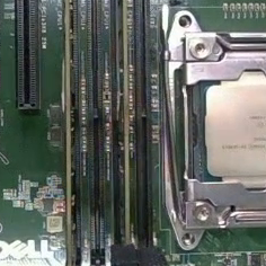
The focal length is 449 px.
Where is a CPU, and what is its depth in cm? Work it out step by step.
Location: (256, 116)
Endpoints: (256, 72), (256, 180)
Apparent size = 180 - 72 = 108 px
Real size ≈ 4.6 cm
Depth = focal length × real size / apparent size = 449 × 4.6 / 108 = 19.1 cm
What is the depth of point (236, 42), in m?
0.191
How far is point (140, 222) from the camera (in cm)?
19.1
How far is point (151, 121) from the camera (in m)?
0.192
